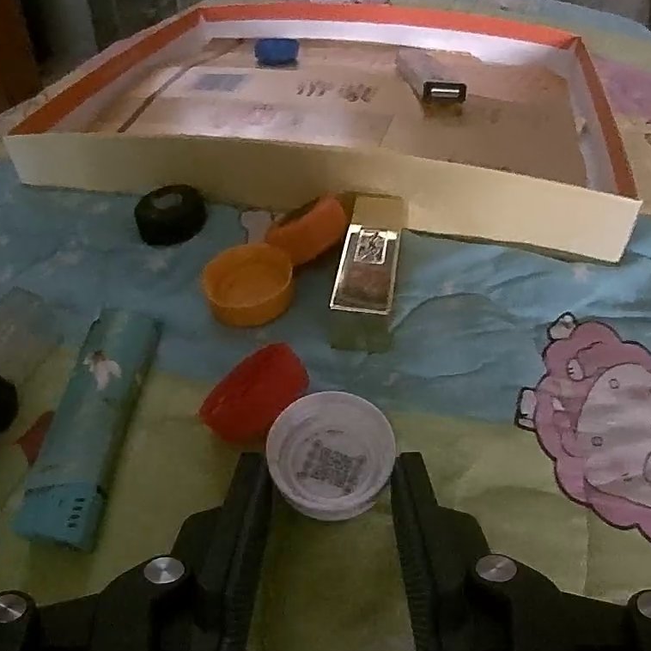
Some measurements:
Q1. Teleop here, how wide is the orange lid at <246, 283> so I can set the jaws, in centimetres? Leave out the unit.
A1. 3.1

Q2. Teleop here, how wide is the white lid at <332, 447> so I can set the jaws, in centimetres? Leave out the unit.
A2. 2.9

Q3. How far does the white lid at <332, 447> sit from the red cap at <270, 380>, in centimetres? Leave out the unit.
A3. 2.7

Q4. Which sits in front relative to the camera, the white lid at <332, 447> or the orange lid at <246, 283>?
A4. white lid

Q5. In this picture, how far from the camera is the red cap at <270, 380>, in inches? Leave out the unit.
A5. 5.3

